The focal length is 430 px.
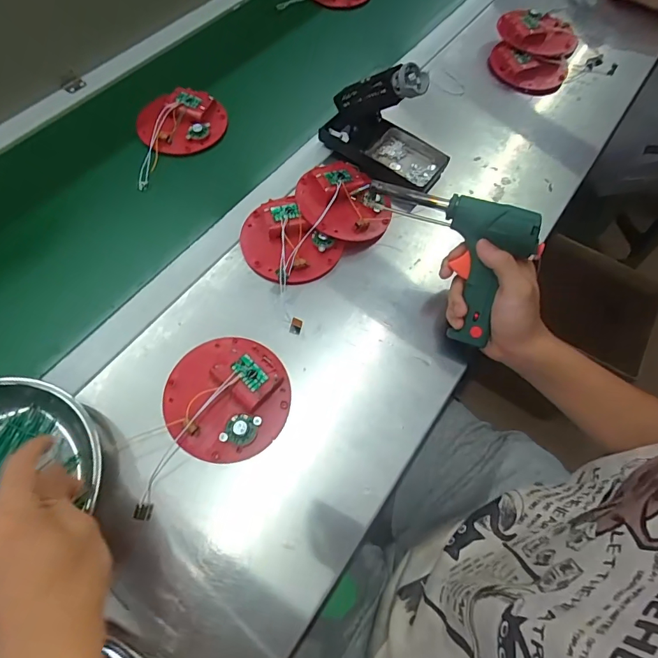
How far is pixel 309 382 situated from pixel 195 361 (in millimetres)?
119

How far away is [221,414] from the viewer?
1.369 feet

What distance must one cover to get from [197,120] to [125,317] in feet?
1.01

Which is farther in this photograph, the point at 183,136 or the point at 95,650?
the point at 183,136

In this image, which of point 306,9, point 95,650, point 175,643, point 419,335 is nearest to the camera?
point 95,650

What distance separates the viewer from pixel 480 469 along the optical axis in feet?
1.78

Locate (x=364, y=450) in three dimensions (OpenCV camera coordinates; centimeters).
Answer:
(3.4, 11.7, 42.1)

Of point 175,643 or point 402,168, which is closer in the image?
point 175,643

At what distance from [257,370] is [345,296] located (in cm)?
13.5

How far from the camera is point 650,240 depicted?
133.3 centimetres

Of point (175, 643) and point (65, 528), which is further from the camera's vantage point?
point (175, 643)

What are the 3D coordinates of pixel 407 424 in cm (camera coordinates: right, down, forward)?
(7.8, 9.4, 43.4)

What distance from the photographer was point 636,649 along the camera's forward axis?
20.8cm

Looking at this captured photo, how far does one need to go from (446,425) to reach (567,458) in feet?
2.31

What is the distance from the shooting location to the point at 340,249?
0.50 m

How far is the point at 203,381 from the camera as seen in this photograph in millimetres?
421

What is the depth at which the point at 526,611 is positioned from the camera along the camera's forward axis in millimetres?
278

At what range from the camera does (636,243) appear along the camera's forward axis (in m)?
1.35

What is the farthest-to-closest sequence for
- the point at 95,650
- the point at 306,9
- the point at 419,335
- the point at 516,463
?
1. the point at 306,9
2. the point at 516,463
3. the point at 419,335
4. the point at 95,650

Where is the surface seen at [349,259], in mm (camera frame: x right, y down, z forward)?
(23, -83, 501)

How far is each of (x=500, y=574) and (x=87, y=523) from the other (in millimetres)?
318

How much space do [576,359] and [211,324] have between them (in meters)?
0.38

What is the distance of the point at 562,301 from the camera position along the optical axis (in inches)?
37.71
